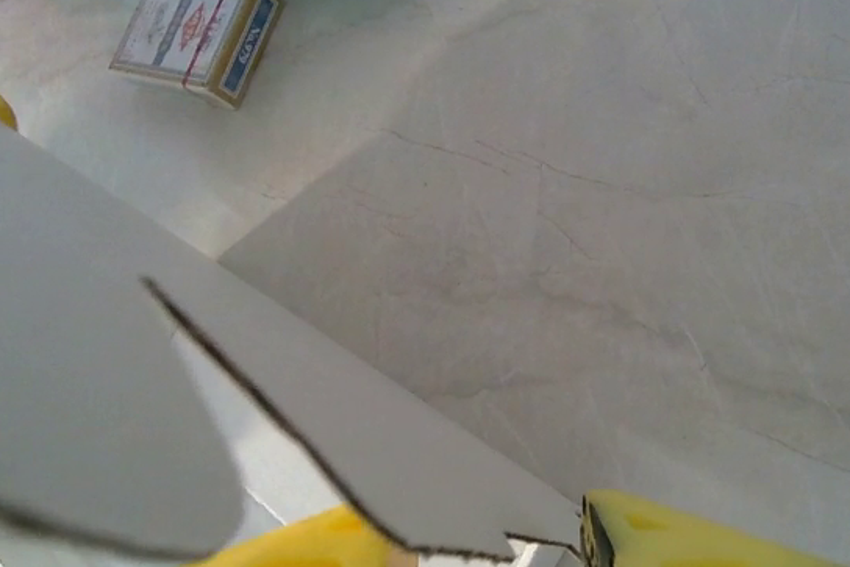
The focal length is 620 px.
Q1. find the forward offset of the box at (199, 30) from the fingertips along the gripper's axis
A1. 24.8 cm more.

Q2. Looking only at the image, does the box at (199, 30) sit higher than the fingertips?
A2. Yes.

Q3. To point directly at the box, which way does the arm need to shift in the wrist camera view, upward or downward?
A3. Move the hand up.

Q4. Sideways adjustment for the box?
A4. 14.1 cm left.

